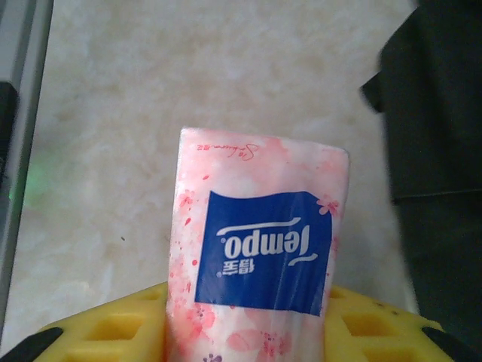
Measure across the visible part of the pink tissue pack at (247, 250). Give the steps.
Real size ~ 3.8 cm
Opposite edges: (171, 243), (334, 259)
Size in pixels = sqrt((334 - 171)**2 + (259 - 243)**2) = 164 px
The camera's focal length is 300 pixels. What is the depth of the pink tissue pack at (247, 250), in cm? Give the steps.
Distance from the camera = focal length * real size / size in pixels = 300 * 3.8 / 164 = 7.0 cm
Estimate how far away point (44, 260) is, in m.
0.19
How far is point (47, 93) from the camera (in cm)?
25.9
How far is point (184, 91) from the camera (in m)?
0.28
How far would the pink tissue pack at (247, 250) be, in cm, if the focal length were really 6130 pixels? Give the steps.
Distance from the camera = focal length * real size / size in pixels = 6130 * 3.8 / 164 = 142.0 cm
